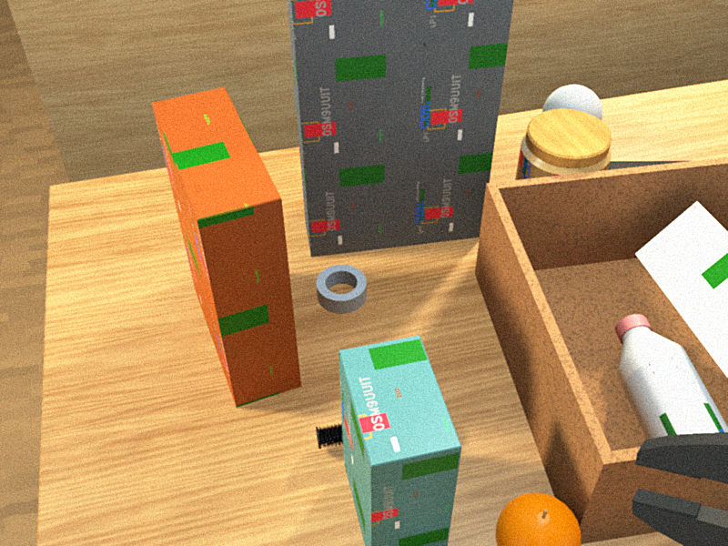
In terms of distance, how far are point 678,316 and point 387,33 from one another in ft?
1.289

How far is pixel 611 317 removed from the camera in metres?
0.785

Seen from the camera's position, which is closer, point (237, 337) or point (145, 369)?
point (237, 337)

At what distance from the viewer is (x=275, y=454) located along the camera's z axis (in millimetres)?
683

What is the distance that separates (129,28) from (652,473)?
0.799 m

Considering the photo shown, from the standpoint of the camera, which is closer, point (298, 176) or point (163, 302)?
point (163, 302)

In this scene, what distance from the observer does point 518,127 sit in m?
1.010

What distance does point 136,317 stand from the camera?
79.3 cm

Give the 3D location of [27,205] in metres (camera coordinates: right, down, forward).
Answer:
(-0.915, -0.185, 2.184)

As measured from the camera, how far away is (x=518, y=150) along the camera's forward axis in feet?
3.206

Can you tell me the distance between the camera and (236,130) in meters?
0.628

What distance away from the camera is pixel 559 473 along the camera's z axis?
635 millimetres

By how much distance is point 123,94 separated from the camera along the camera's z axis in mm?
1062

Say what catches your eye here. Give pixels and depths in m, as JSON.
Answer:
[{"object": "box", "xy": [398, 444], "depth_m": 0.513}]

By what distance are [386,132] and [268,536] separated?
1.218 ft

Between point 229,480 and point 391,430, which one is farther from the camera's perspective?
point 229,480

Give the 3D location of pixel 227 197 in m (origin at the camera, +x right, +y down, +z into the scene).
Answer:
(-0.098, -0.054, 0.572)

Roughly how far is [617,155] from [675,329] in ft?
0.914
